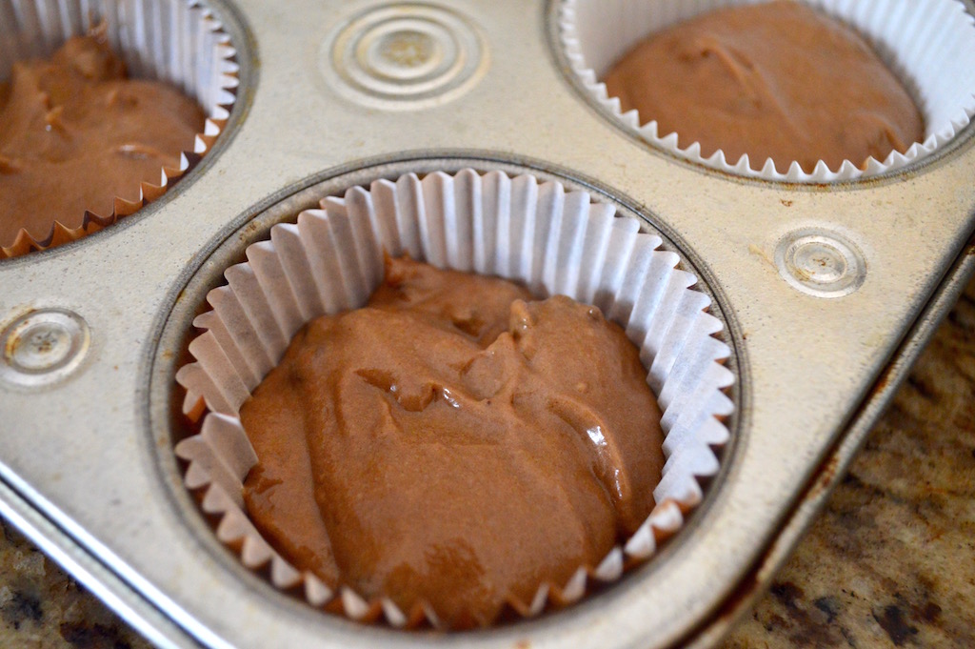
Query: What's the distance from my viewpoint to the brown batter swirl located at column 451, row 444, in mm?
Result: 135 mm
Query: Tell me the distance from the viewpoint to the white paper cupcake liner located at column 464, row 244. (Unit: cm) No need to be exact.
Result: 16 cm
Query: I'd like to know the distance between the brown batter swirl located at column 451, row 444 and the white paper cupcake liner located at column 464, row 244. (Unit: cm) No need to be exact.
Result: 4 cm
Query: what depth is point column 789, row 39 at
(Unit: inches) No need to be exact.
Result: 7 in
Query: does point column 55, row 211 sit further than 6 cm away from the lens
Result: yes
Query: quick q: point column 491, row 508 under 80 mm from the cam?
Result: no
